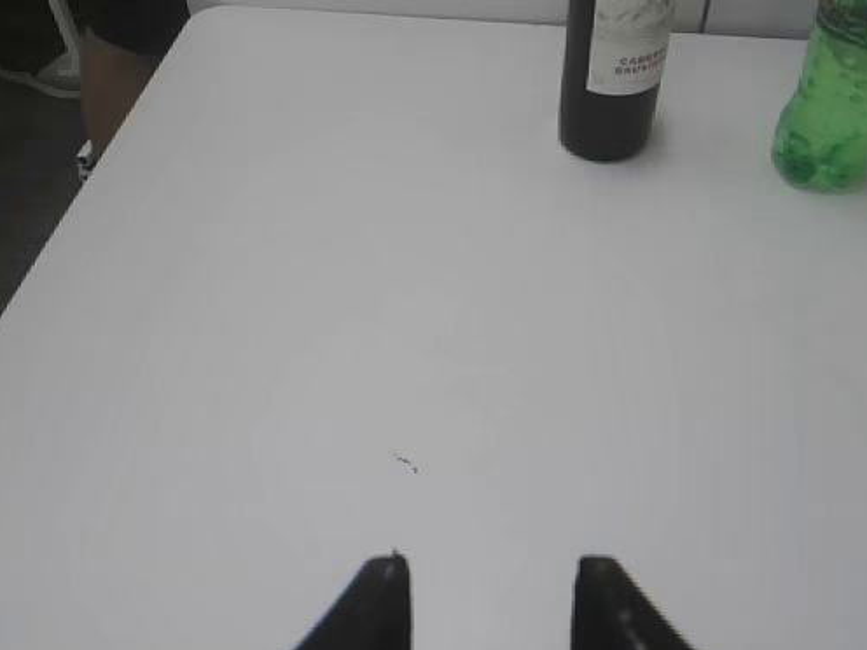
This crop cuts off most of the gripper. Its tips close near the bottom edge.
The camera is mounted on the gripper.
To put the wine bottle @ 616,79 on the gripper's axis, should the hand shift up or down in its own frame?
Up.
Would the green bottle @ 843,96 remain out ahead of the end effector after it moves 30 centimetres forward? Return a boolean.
True
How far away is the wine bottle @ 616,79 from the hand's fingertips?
~41.3 centimetres.
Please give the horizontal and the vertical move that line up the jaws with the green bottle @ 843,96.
Right: 19.0 centimetres and up: 6.0 centimetres.
